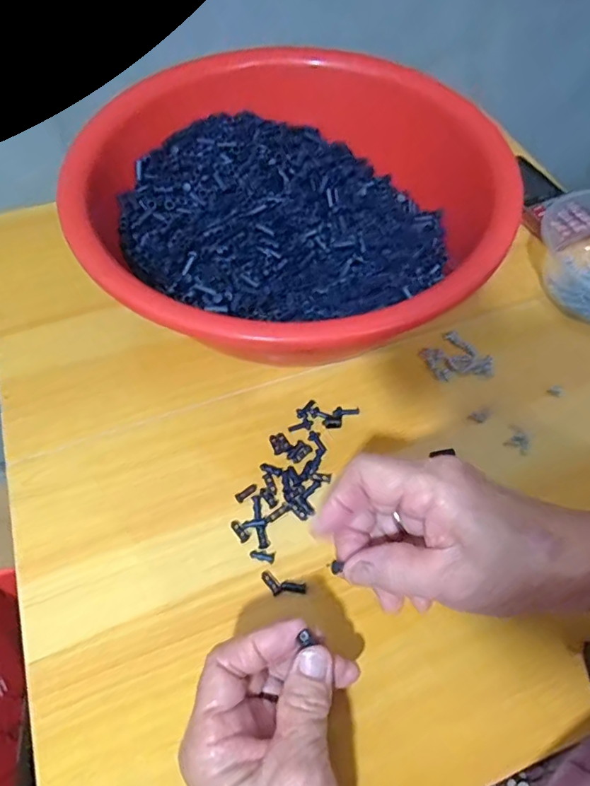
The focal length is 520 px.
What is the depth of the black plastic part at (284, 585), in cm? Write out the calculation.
Opposite edges: (261, 578), (306, 593)
Actual span ≈ 3.2 cm
Apparent span = √((306 − 261)² + (593 − 578)²) = 47 px
Depth = focal length × actual span / apparent span = 520 × 3.2 / 47 = 35.4 cm
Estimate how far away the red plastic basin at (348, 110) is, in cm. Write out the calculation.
Opposite edges: (55, 204), (523, 204)
Actual span ≈ 40.6 cm
Apparent span = 523 − 55 = 468 px
Depth = focal length × actual span / apparent span = 520 × 40.6 / 468 = 45.1 cm
